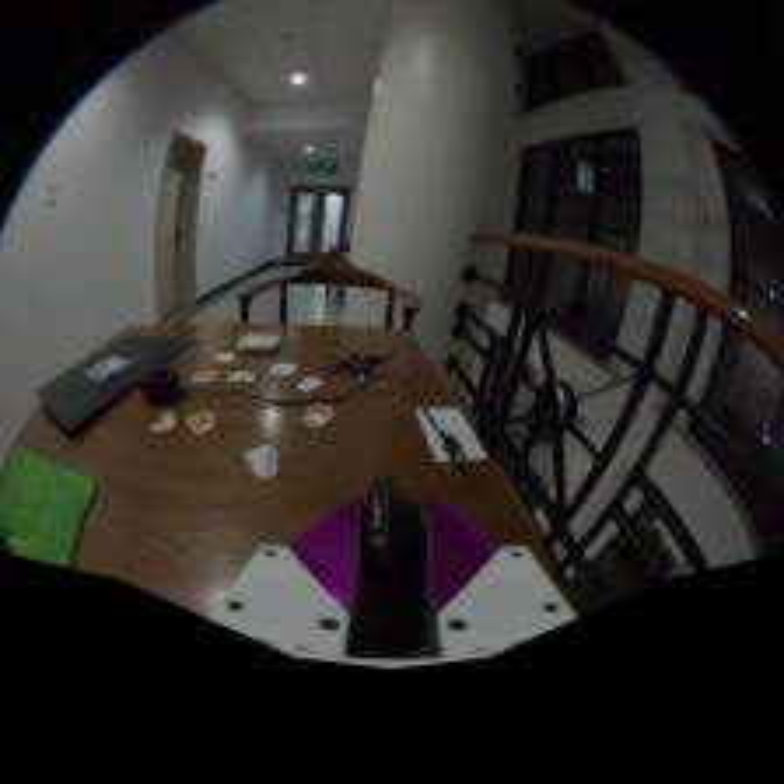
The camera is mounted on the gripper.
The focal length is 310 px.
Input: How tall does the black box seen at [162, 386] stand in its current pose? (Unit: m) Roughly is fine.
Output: 0.03 m.
